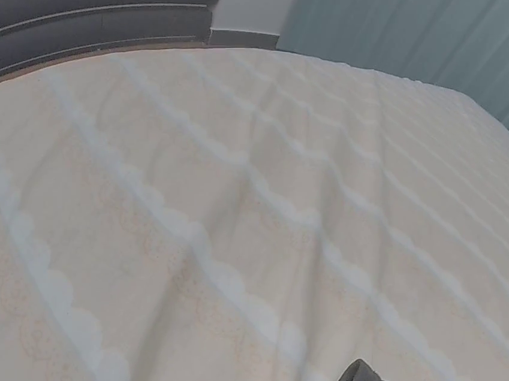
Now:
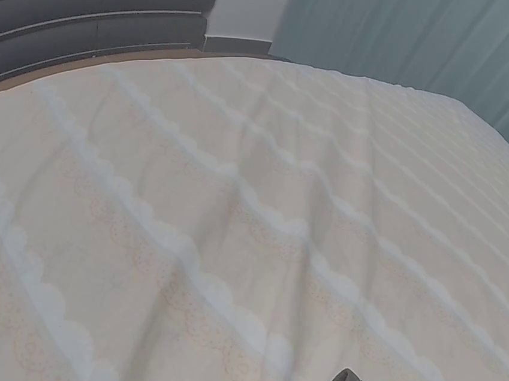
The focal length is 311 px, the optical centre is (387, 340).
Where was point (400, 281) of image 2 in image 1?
[411, 273]
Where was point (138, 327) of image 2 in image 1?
[148, 315]
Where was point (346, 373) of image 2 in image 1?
[358, 364]
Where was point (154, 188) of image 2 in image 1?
[164, 175]
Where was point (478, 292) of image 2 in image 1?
[488, 286]
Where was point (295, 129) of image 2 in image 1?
[305, 120]
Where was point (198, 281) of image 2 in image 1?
[210, 268]
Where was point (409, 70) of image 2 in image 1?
[416, 65]
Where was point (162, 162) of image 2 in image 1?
[171, 149]
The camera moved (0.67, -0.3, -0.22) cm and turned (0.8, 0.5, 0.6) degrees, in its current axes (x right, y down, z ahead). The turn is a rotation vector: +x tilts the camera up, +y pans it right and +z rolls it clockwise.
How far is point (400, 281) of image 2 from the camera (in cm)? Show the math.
In image 1: (411, 273)
Lens distortion: small
With the camera's turn undone = (411, 273) rotated by (-0.8, -0.5, -0.6) degrees = (408, 277)
Parallax in x = 408 − 400 = 8 px, too small to triangulate
Estimated depth ≈ 25.1 cm
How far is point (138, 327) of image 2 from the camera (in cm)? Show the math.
In image 1: (148, 315)
Lens distortion: too large to triangulate
Estimated depth ≈ 12.9 cm
